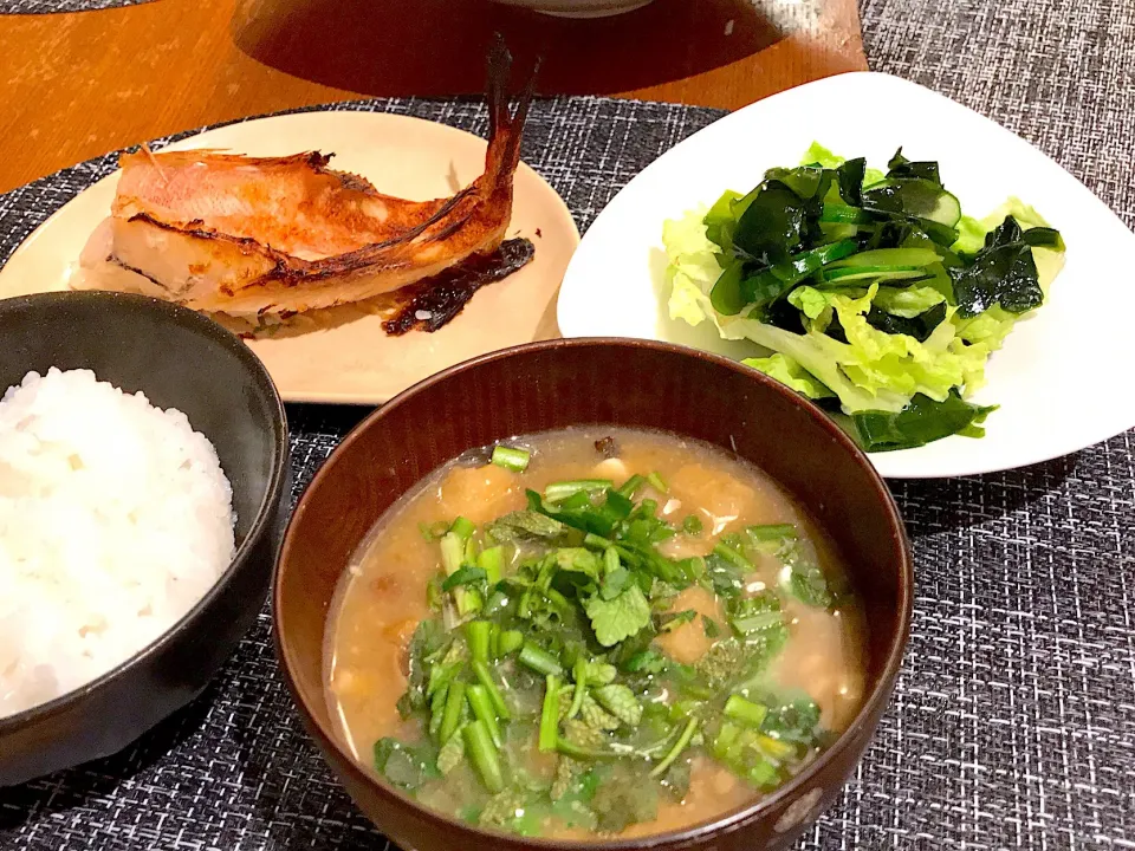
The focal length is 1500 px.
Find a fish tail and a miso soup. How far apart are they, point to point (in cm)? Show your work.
Fish tail: at (501, 112), depth: about 40.6 cm
Miso soup: at (595, 635), depth: about 28.0 cm
Offset across the image: about 12.6 cm
Depth offset = 40.6 - 28.0 = 12.6 cm
Distance = sqrt(offset across the image^2 + depth offset^2) = sqrt(12.6^2 + 12.6^2) = 17.8 cm
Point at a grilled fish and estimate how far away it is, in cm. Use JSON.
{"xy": [302, 225], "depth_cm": 40.1}
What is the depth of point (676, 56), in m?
0.487
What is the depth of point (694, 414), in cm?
31.1
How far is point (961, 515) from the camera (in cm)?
34.2
